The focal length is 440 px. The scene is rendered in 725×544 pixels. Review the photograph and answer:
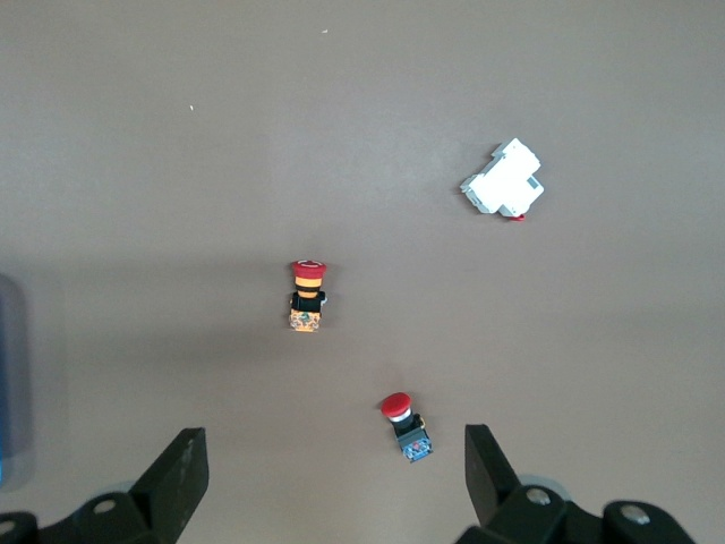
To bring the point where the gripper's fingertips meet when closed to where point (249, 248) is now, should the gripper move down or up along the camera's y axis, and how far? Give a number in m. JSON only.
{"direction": "up", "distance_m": 0.088}

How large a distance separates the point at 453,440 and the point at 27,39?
657mm

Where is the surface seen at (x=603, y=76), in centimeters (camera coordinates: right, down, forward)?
(27.8, -23.0, 50.6)

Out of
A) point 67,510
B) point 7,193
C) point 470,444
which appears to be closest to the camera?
point 470,444

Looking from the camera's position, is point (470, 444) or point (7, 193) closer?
point (470, 444)

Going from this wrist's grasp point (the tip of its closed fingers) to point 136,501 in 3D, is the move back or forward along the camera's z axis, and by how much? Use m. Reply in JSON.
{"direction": "back", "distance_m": 0.053}

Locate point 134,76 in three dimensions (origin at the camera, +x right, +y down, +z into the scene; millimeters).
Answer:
(-246, -210, 462)

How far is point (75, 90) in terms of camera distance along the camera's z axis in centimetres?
45.9

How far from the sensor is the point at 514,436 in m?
0.568

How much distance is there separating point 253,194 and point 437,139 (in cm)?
21.9

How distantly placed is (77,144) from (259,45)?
8.78 inches

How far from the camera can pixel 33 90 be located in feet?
1.494

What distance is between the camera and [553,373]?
1.835ft

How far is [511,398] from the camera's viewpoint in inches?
22.02

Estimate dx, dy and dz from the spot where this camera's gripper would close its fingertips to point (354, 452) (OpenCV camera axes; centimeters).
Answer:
(-0.3, 16.6, 38.8)

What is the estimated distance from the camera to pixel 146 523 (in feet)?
0.355

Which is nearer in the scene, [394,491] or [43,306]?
[43,306]

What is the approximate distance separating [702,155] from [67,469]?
2.821 feet

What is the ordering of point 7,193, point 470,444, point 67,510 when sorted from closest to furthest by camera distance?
point 470,444, point 7,193, point 67,510

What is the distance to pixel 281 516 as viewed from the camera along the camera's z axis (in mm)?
556

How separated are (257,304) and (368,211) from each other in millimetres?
168

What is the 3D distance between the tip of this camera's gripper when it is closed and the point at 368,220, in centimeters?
36.6

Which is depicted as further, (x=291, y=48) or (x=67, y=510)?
(x=67, y=510)

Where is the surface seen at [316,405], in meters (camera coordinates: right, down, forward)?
(-0.059, 0.161, 0.537)

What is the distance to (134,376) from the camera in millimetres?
512

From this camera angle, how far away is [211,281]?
50.3 centimetres

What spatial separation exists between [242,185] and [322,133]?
0.348ft
